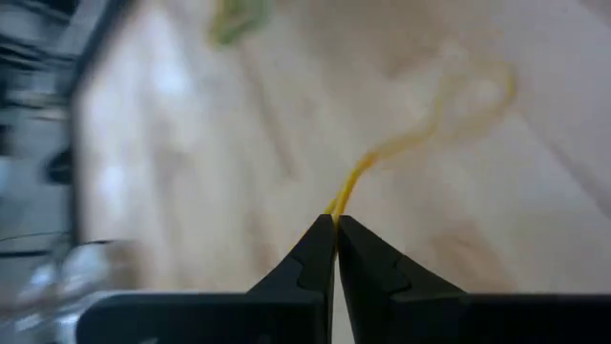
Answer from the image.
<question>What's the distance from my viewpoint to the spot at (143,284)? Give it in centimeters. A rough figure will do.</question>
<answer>34 centimeters</answer>
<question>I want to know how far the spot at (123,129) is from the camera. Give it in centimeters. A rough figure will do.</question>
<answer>42 centimeters</answer>
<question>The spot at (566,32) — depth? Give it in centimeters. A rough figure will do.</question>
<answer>14 centimeters</answer>
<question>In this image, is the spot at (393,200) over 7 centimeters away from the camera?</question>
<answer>yes</answer>
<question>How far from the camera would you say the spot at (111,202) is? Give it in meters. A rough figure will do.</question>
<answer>0.42 meters</answer>
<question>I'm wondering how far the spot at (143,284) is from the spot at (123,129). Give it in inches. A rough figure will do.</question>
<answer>9 inches</answer>
